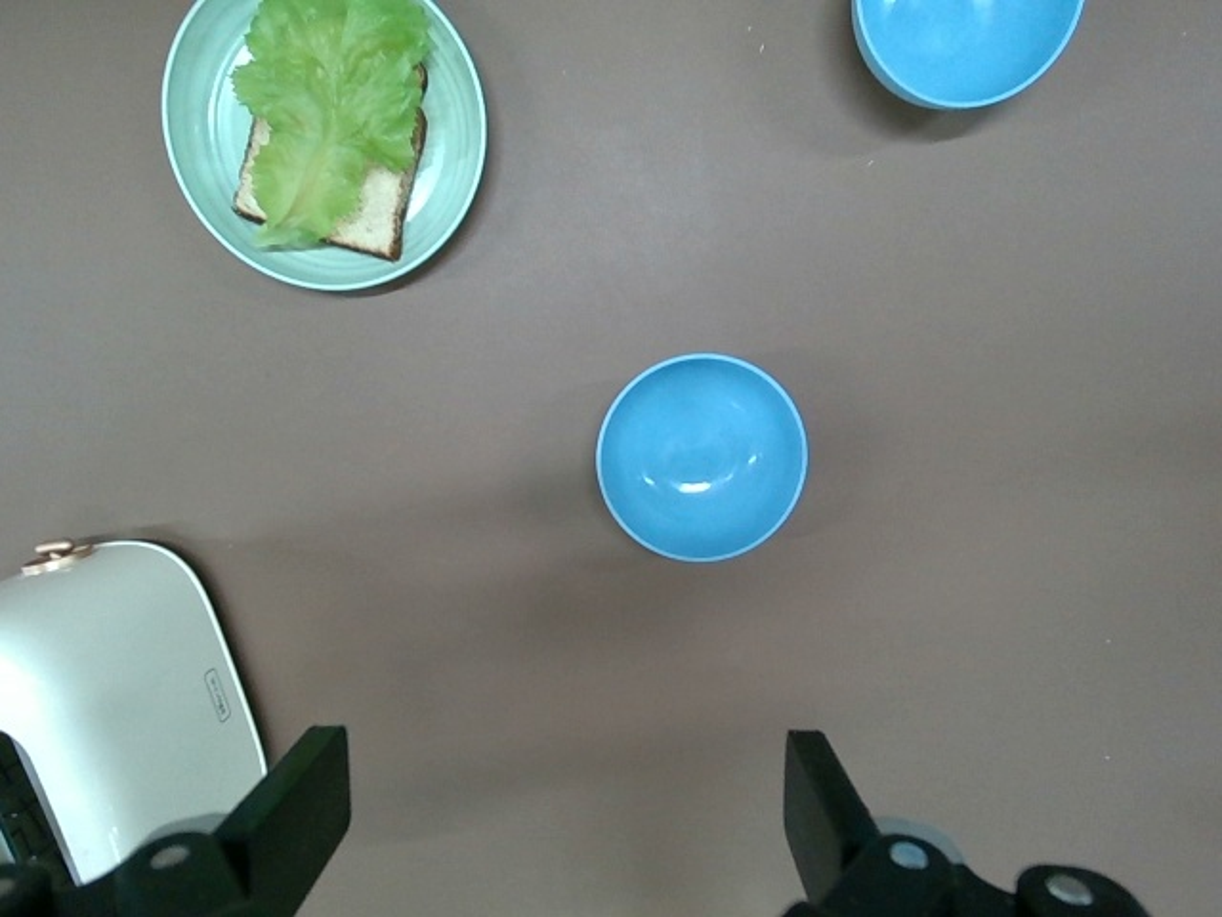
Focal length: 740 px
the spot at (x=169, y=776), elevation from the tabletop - 0.109m
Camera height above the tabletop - 0.510m
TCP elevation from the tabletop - 0.361m
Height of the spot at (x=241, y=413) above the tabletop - 0.000m
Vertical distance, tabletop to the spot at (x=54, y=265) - 0.000m
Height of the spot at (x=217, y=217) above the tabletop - 0.017m
